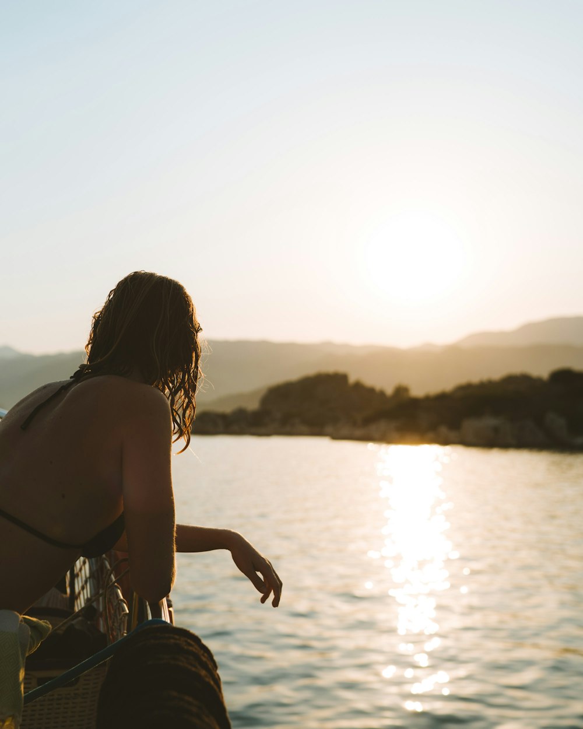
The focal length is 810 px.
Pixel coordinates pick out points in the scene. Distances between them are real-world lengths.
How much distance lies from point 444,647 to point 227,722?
13.7 m

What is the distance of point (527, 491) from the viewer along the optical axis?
5303 centimetres

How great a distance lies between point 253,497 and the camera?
152 ft

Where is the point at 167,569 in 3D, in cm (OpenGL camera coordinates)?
(-37, -60, -238)

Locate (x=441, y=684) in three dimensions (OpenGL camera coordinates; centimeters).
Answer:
(230, -490, -1241)

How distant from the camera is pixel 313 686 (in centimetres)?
1181

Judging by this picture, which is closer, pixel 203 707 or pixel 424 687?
pixel 203 707

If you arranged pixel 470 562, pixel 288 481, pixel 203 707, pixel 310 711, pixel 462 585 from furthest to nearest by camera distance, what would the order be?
pixel 288 481 → pixel 470 562 → pixel 462 585 → pixel 310 711 → pixel 203 707

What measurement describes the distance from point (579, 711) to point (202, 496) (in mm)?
36298

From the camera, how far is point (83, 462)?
2.36 meters

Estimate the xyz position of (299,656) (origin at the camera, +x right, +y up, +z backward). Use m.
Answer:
(0.14, -4.78, -13.28)

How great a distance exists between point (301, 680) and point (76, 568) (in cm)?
711

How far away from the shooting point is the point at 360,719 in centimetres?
1062

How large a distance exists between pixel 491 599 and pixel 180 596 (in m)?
7.48

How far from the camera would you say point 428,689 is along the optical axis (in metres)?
12.2

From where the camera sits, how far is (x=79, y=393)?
244 cm

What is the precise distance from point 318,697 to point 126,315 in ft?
33.1

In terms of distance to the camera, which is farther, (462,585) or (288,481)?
(288,481)

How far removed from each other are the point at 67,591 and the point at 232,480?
5386cm

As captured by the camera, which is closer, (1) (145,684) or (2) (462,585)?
(1) (145,684)

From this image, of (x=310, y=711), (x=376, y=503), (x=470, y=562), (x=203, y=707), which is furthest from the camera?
(x=376, y=503)

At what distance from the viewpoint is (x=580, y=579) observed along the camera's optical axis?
22.5 m

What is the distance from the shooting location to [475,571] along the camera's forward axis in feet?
78.8
